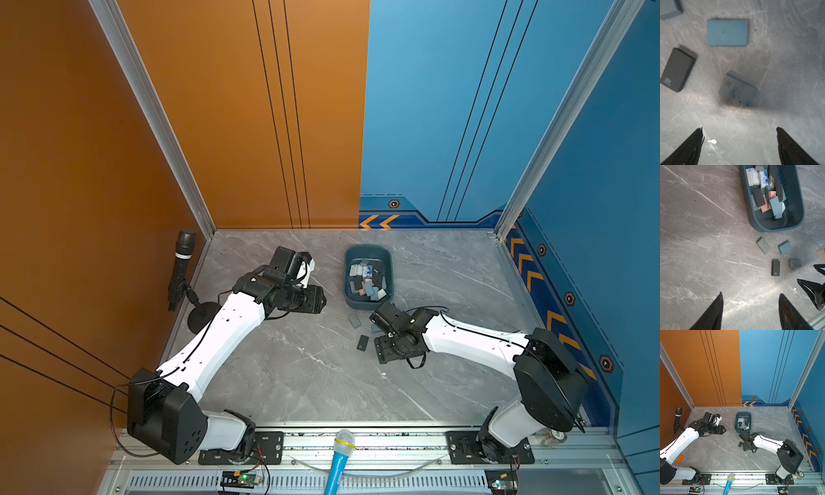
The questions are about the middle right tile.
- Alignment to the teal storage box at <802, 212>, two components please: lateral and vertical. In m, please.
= right 0.149 and up 0.049
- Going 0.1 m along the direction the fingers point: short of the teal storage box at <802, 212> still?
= yes
